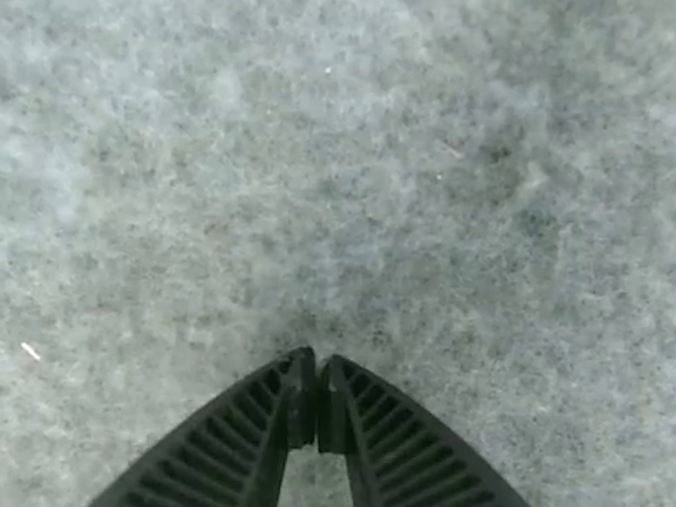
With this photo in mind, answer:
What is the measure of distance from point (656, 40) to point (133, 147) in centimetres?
10.6

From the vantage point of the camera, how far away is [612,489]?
132 mm

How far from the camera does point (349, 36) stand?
123mm

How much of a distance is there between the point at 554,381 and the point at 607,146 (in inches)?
1.95

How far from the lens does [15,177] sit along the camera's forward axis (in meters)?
0.121

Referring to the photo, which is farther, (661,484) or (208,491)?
(661,484)

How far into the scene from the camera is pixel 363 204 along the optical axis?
0.125m

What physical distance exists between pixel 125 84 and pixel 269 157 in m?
0.030

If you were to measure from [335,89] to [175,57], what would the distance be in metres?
0.031

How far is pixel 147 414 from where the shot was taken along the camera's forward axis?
0.410 ft

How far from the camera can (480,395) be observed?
12.9cm

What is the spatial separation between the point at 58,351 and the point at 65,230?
0.024 m

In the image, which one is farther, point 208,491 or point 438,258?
point 438,258

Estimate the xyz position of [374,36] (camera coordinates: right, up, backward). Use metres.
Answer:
(0.007, 0.043, -0.124)

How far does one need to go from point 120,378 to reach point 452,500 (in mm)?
71

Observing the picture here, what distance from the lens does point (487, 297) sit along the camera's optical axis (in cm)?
12.8

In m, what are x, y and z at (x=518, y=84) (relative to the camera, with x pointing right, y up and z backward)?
(0.036, 0.034, -0.126)

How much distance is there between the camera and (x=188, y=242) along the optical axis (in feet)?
0.406

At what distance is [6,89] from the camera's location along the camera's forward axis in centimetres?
12.0

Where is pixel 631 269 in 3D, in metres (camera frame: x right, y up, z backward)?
(0.061, -0.003, -0.129)
